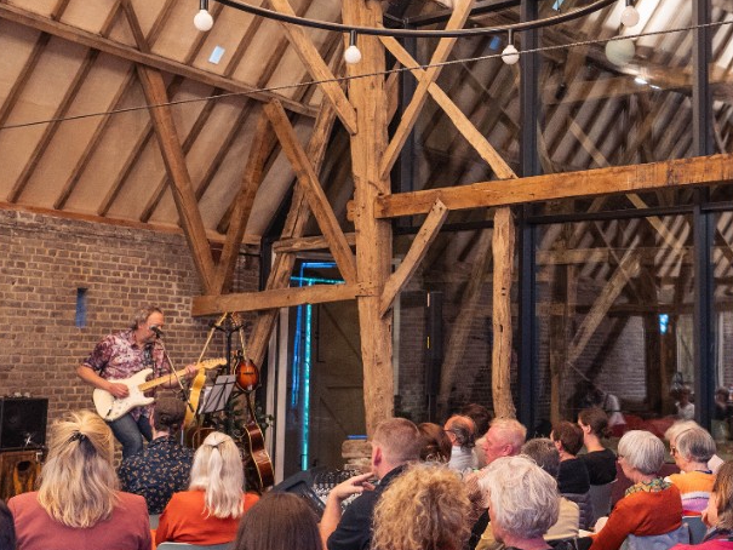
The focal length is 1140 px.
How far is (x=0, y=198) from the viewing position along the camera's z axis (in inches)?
439

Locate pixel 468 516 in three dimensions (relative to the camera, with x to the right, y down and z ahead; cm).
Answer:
(29, 69, 326)

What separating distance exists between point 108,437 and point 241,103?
24.2 feet

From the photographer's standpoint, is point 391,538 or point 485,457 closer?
point 391,538

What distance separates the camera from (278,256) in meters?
12.7

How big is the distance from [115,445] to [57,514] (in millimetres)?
7148

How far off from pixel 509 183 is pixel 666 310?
1.75 metres

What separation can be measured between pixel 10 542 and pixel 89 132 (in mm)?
9118

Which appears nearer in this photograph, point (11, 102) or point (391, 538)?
point (391, 538)

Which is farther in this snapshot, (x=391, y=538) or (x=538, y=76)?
(x=538, y=76)

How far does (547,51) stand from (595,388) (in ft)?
10.6

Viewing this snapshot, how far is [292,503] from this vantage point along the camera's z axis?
291cm

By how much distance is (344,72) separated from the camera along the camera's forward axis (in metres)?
11.7

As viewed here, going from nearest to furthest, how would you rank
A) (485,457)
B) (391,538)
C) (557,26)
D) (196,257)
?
(391,538) → (485,457) → (557,26) → (196,257)

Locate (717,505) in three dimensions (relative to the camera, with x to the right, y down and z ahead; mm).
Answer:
(1163, 769, 3669)

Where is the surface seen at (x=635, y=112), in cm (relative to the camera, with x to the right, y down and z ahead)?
(238, -145, 988)

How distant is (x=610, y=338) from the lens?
9.90 m

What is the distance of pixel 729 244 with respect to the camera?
9.19 m

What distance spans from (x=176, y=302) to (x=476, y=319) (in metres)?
3.48

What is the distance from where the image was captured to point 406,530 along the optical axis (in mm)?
3104

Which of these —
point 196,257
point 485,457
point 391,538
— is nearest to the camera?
point 391,538

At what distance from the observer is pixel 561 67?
10.4 m

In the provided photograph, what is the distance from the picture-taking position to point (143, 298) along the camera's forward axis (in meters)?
12.3
